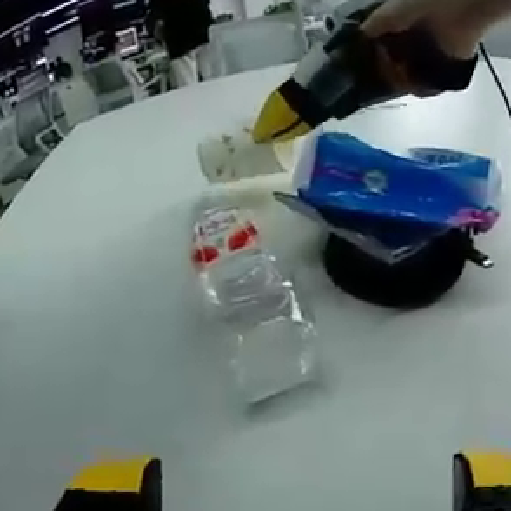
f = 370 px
how wide the bottle at (251, 298) is?
=> 4.6cm
distance camera the bottle at (251, 298)
=> 19.6cm
